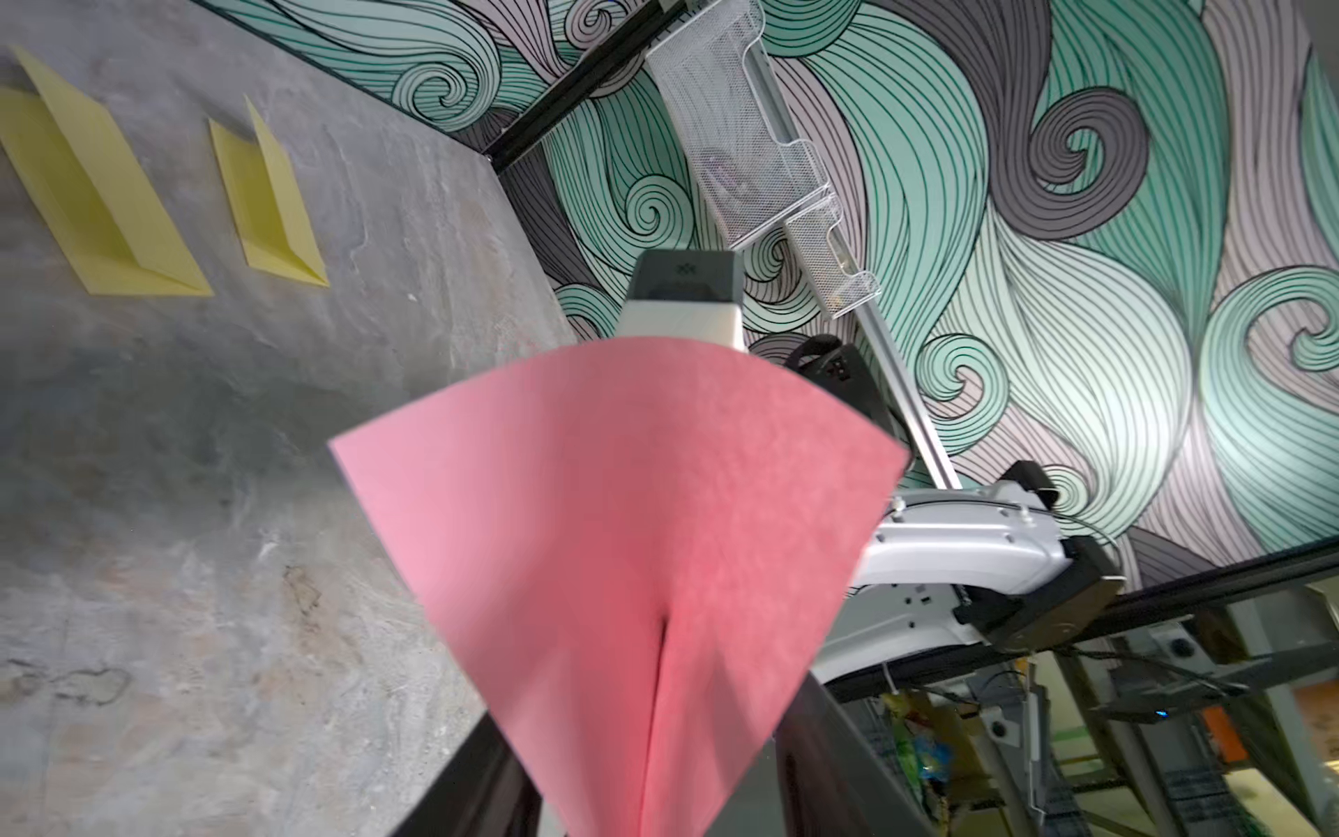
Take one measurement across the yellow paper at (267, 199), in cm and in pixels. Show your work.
Real size ≈ 5.3 cm
Edges: (233, 211), (298, 189)
Size in the image = √((298 − 233)² + (211 − 189)²) = 69 px
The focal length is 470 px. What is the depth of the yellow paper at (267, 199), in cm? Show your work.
Depth = focal length × real size / size in the image = 470 × 5.3 / 69 = 36.1 cm
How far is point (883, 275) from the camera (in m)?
0.695
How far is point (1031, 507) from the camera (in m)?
0.339
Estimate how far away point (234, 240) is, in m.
0.339
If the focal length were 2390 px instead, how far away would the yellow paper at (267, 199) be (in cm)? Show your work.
Depth = focal length × real size / size in the image = 2390 × 5.3 / 69 = 183.6 cm
